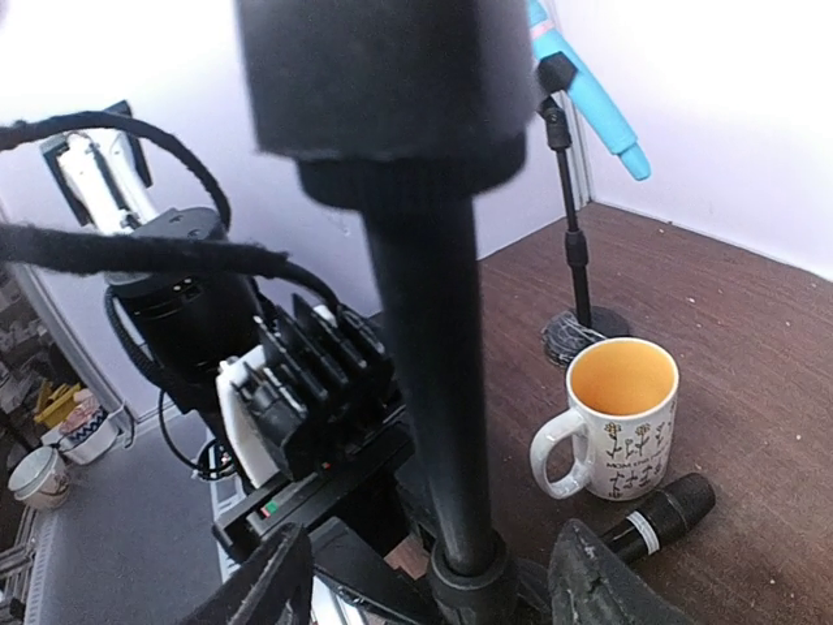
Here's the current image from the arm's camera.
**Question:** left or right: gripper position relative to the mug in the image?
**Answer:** left

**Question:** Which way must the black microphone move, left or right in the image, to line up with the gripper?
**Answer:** left

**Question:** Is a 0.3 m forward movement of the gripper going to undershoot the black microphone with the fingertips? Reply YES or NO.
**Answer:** NO

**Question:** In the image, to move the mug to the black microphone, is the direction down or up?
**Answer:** down

